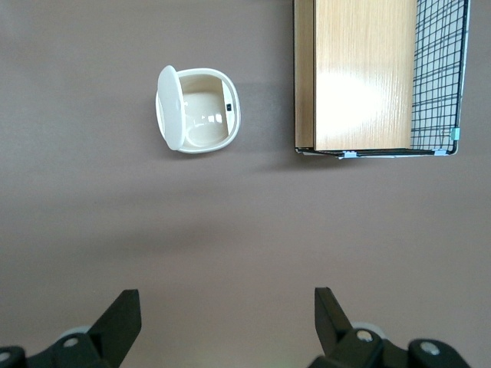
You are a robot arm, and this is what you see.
1. In the direction the fingers point, how far is the paler lid ahead of the jaws?
about 31.5 centimetres
2. Can you confirm the paler lid lies to the right of the end effector? (Y/N)
N
